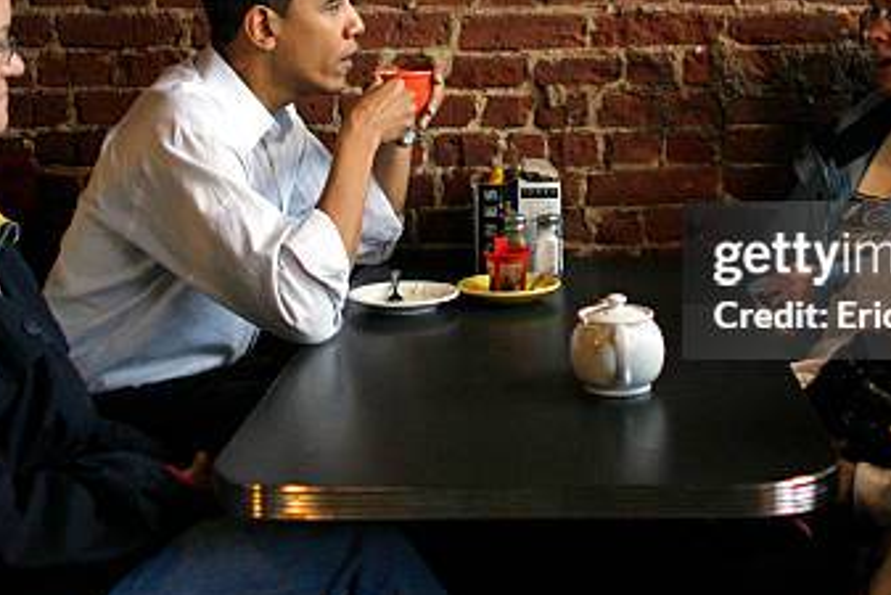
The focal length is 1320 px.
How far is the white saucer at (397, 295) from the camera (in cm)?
204.5
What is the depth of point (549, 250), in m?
2.281
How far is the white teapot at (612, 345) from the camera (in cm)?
155.4
